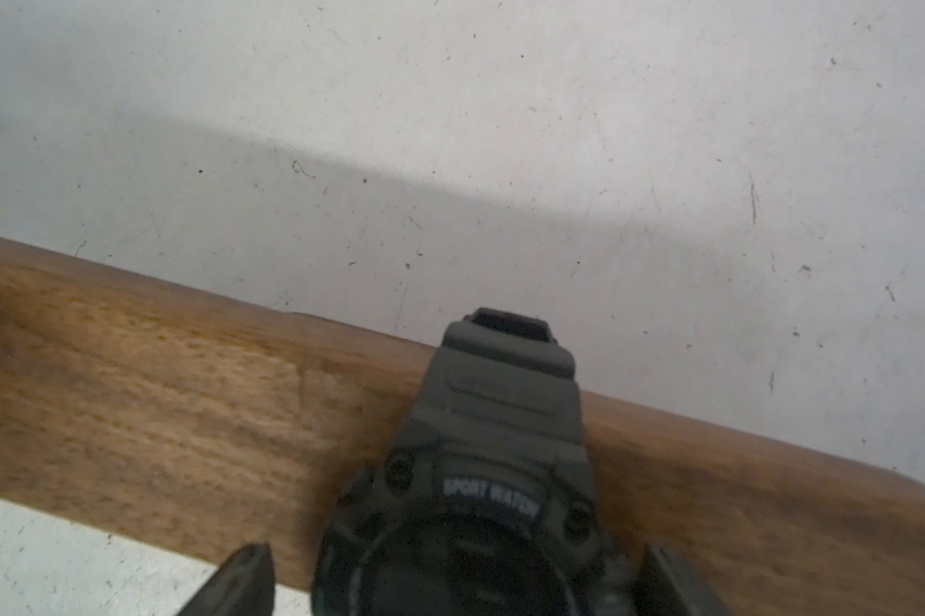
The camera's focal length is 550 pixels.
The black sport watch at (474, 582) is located 0.4 inches from the end effector's fingertips.
